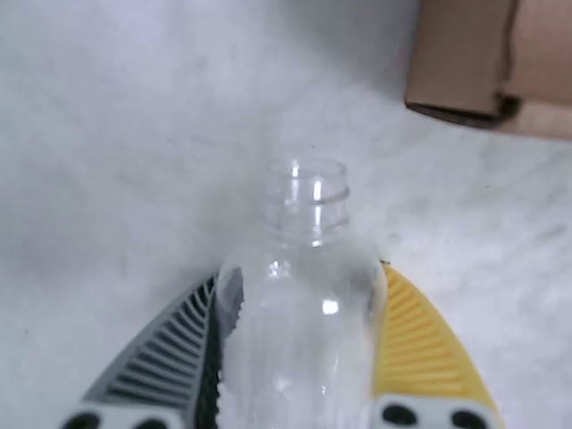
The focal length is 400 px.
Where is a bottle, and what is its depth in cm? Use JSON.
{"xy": [300, 290], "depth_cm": 12.7}
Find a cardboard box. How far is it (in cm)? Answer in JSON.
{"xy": [492, 60], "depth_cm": 5.9}
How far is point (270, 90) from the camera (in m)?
0.110
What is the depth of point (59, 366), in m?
0.137
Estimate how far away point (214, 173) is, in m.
0.117
